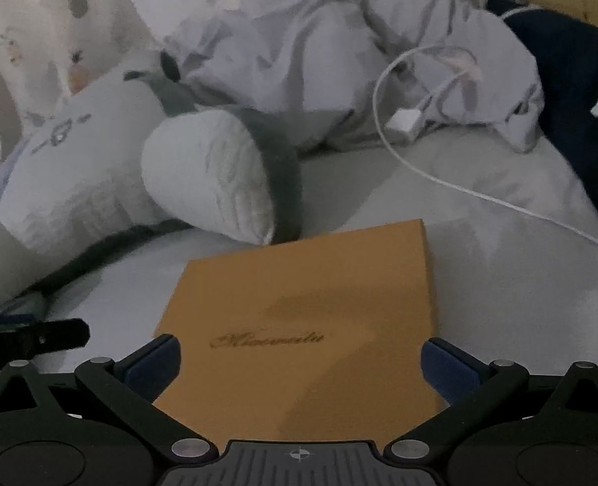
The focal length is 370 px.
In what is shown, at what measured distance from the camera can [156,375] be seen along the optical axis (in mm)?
106

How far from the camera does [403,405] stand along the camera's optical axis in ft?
0.760

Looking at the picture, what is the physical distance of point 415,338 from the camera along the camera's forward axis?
0.882ft

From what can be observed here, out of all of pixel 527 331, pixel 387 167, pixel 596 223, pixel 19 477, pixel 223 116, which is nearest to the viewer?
pixel 19 477

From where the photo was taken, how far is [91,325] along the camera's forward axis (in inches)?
21.08

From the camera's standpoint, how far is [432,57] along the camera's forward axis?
0.590 metres

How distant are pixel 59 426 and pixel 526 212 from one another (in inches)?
17.75

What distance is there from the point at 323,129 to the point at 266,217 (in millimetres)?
249

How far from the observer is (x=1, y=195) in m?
0.666

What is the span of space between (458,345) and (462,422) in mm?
266

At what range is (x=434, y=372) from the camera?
11.3 cm

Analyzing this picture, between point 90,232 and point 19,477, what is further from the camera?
point 90,232

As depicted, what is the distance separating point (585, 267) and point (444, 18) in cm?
57.4

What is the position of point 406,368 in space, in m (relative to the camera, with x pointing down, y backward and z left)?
(0.091, -0.253, -0.077)

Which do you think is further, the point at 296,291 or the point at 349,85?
the point at 349,85

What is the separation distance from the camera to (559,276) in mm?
298

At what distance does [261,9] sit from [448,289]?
2.273ft

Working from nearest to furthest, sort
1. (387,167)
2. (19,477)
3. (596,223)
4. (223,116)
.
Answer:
1. (19,477)
2. (596,223)
3. (223,116)
4. (387,167)

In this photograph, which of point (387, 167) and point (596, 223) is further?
point (387, 167)

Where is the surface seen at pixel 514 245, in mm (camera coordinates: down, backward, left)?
(2, -351, -228)

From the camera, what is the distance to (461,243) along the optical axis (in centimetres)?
38.6

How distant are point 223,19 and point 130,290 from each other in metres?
0.629

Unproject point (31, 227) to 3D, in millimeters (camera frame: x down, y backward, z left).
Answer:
(-31, -560, 491)
